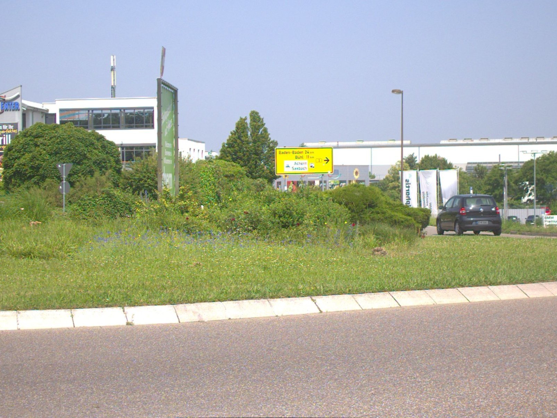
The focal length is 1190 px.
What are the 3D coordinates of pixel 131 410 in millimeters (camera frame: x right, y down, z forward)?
(-918, 1255, 7461)

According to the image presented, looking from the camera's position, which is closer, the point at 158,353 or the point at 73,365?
the point at 73,365

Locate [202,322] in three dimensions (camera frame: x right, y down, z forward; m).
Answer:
(-0.74, 1.10, 11.67)

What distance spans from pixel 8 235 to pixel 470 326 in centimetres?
818

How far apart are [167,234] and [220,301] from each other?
5288 millimetres

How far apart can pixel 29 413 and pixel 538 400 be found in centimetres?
332

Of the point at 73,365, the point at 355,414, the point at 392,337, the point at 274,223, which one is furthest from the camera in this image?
the point at 274,223

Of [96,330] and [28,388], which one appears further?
[96,330]

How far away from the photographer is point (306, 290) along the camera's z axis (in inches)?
512

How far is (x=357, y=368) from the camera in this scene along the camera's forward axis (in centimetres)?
910

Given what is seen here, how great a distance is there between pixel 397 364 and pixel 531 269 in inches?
286

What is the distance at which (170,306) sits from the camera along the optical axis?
11733mm

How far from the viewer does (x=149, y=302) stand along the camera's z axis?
465 inches

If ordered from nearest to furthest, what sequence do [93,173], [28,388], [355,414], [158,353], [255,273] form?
[355,414]
[28,388]
[158,353]
[255,273]
[93,173]

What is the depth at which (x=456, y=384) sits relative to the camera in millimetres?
8521

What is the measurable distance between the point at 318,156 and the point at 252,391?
40.7m

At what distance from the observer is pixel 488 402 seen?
7.87 meters

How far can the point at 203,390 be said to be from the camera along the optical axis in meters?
8.20

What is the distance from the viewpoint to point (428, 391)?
8.18m

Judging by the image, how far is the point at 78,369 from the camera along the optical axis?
8950 millimetres

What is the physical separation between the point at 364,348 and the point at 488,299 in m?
3.93

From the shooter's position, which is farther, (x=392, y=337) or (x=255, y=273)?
(x=255, y=273)

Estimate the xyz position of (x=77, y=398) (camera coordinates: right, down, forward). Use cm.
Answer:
(-133, 124, 788)
